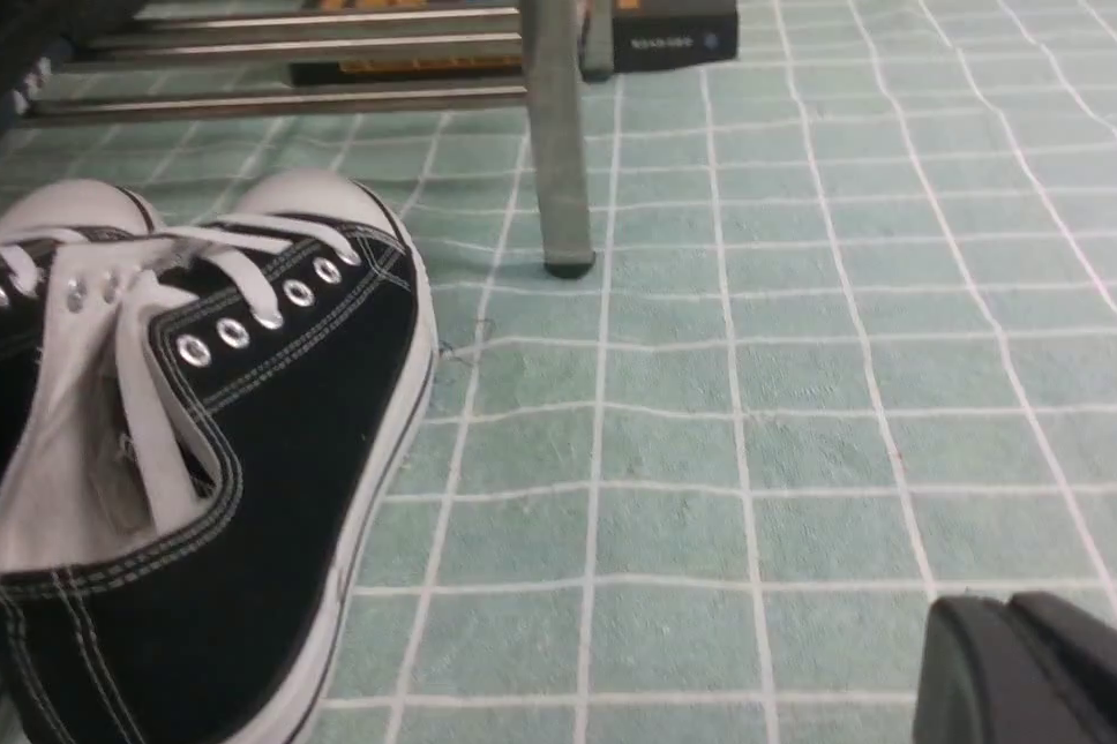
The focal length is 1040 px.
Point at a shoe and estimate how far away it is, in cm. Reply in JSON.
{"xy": [238, 361], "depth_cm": 27.5}
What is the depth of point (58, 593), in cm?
20.6
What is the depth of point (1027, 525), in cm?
30.6
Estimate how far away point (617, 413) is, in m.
0.36
